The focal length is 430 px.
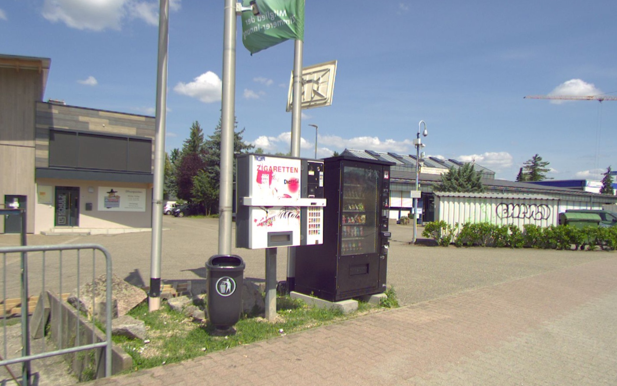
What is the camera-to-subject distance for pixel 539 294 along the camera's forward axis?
24.1ft

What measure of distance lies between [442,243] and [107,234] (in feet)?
57.9

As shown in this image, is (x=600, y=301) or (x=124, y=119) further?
(x=124, y=119)

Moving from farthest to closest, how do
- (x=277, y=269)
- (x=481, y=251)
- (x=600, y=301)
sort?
(x=481, y=251) > (x=600, y=301) > (x=277, y=269)

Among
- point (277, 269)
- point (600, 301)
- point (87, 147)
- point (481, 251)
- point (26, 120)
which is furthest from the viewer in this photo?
point (87, 147)

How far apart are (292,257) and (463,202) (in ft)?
44.8

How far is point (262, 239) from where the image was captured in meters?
4.86

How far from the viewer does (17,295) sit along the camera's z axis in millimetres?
7969

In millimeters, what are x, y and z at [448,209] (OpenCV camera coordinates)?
(5857, 677, 18563)

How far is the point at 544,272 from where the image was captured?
31.8ft

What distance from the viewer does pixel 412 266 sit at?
33.1 feet

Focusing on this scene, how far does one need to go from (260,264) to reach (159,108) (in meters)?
5.43

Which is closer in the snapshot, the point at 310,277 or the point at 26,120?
the point at 310,277

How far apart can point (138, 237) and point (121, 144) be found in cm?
963

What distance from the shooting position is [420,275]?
856 centimetres

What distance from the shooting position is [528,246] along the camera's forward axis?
17382mm

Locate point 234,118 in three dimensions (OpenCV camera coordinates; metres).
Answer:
(-0.81, -0.79, 4.76)

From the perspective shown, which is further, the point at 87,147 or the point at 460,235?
the point at 87,147

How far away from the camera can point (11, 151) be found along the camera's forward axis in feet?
80.5

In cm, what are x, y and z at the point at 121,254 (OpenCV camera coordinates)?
(-627, 198, 1421)

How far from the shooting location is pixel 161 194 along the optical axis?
619 cm

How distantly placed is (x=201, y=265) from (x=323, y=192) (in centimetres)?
605

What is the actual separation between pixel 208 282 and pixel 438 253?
8545mm
